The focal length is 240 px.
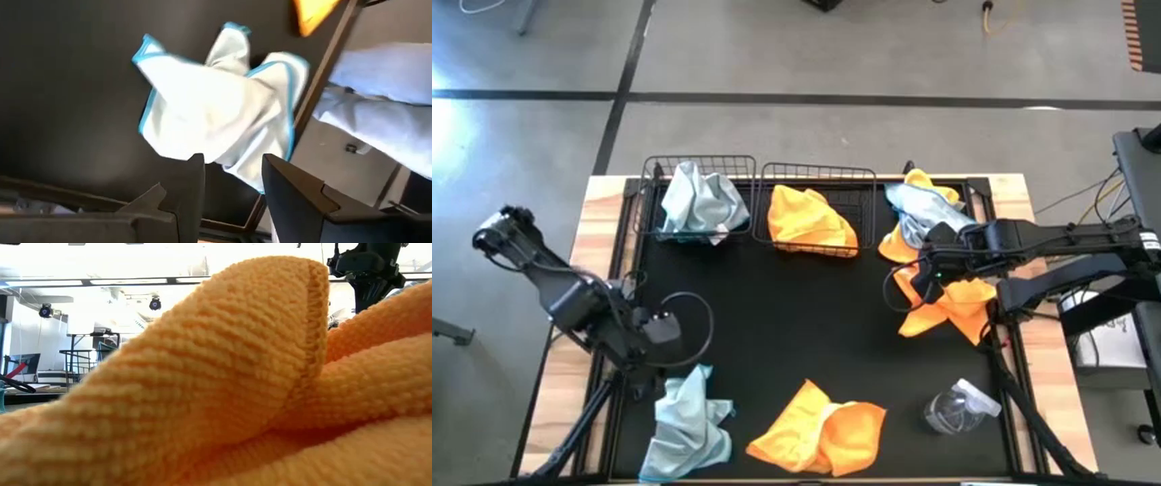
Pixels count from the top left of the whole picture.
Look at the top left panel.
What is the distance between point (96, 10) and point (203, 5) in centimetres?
11.7

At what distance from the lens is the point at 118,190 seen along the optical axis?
302mm

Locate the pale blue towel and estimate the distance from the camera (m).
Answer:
(210, 112), 0.261 m

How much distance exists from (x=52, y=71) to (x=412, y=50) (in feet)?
2.570

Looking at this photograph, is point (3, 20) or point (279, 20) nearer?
point (3, 20)

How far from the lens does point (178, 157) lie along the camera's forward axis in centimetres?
28.8

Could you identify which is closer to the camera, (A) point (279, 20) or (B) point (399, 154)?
(A) point (279, 20)

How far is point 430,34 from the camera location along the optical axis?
60.49 inches

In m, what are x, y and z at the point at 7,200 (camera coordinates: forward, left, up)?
(0.248, 0.220, -0.083)

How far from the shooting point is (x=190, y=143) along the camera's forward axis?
276 mm

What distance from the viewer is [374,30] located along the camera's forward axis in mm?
1364

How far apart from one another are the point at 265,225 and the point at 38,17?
39.8 centimetres

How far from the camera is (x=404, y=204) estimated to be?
1532 millimetres

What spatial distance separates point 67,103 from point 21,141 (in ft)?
0.206

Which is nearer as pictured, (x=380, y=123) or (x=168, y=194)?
(x=168, y=194)

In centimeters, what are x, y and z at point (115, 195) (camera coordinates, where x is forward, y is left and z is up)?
(30.3, 12.9, -9.5)

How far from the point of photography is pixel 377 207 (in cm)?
162.9

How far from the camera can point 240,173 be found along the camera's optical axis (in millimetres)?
322
